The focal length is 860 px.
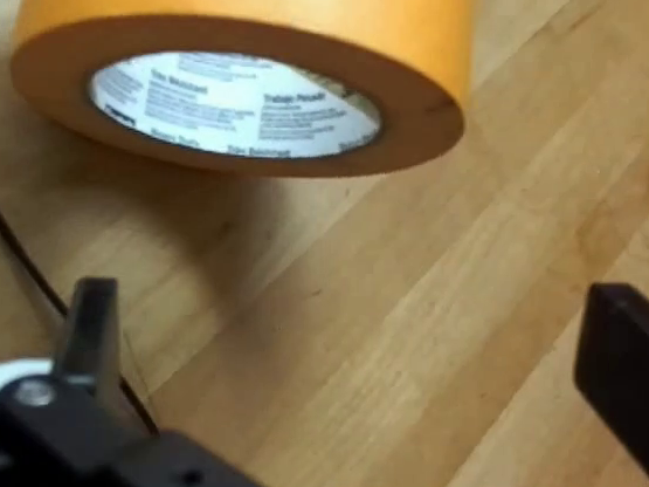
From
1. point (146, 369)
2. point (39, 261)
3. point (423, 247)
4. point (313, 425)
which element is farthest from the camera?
point (423, 247)

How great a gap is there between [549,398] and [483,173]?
0.102 m

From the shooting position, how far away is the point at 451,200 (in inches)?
14.38

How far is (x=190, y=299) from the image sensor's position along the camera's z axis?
0.917ft

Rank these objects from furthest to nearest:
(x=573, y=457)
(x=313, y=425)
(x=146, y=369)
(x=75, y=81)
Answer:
(x=573, y=457), (x=313, y=425), (x=146, y=369), (x=75, y=81)

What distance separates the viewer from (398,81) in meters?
0.187

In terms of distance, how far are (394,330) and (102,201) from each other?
13.1 cm

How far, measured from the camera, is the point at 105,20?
167 millimetres

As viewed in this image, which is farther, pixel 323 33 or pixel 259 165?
pixel 259 165

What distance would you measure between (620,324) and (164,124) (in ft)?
0.449

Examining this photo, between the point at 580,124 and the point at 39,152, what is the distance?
0.270 metres

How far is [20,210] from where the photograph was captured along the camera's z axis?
0.243 metres

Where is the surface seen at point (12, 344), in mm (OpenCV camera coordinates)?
(-90, 30, 239)

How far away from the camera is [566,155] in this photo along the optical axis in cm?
41.5

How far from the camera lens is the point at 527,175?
397 mm

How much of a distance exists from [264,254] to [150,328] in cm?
5.2

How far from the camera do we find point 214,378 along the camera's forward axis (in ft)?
0.930

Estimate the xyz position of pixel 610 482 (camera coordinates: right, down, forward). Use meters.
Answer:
(0.127, 0.108, 0.419)

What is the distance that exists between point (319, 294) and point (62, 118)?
122mm

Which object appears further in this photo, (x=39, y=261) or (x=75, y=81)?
(x=39, y=261)

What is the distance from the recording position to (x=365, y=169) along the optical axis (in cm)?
25.5

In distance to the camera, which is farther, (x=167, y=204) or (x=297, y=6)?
(x=167, y=204)

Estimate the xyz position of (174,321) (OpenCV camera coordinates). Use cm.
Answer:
(-4.9, 2.5, 27.6)
